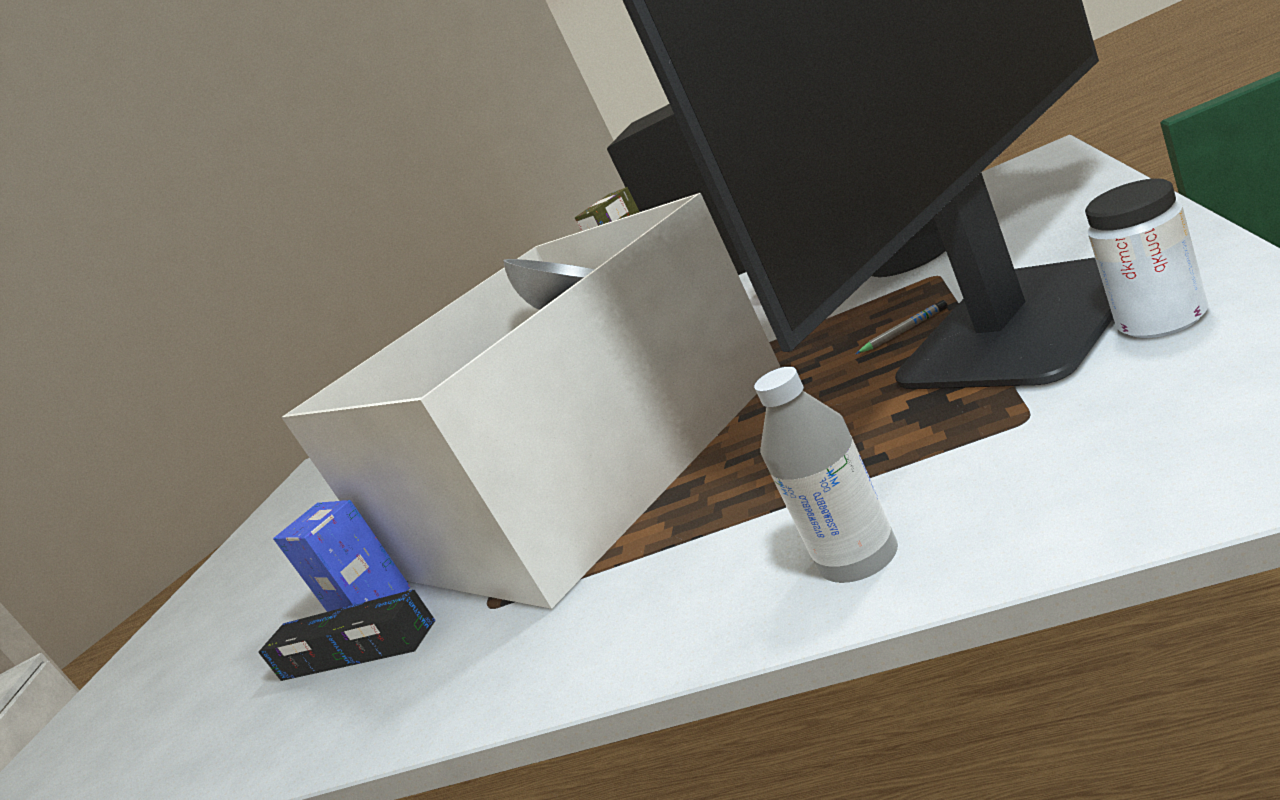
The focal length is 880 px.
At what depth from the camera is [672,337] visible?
0.896 meters

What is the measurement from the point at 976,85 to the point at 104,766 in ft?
3.584

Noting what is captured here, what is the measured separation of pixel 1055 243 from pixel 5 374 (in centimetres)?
390.4

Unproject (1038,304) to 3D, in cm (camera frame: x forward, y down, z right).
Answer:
(83.0, -9.0, 37.4)

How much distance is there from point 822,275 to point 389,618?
0.499 m

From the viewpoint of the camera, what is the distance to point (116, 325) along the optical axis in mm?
3822

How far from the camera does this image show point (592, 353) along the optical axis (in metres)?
0.825

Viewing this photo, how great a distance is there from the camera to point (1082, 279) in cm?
83.3

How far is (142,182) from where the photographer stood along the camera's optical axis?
3976 mm

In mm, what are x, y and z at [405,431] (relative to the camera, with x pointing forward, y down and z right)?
(755, 27, -200)

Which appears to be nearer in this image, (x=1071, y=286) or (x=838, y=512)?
(x=838, y=512)

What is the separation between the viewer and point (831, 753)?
1.371 metres

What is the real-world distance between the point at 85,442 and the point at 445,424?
366.3 cm

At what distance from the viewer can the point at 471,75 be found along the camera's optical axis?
5498 millimetres

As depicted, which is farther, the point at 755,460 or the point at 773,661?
the point at 755,460

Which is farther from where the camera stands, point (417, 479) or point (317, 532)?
point (317, 532)

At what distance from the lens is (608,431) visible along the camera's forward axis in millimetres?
832
